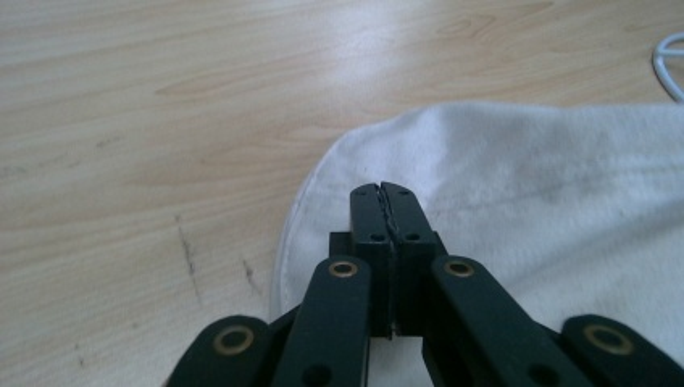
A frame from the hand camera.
- Camera-to-point (58, 237) range?
- I'd say 0.146 metres.
- Camera-to-point (347, 124) range?
- I'd say 0.198 metres.
- Camera-to-point (163, 236) range?
- I'd say 0.151 metres.
